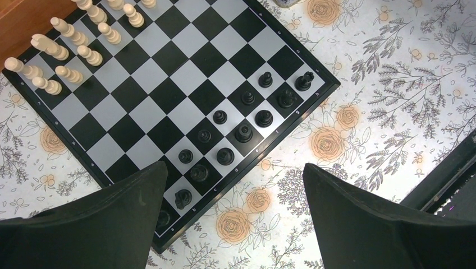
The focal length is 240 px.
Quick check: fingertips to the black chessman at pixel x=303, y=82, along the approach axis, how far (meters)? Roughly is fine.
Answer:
0.13 m
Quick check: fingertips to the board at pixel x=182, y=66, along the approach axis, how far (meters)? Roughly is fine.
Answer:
0.16 m
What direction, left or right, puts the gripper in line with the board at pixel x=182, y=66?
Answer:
left
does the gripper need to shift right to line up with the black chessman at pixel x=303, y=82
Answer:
yes
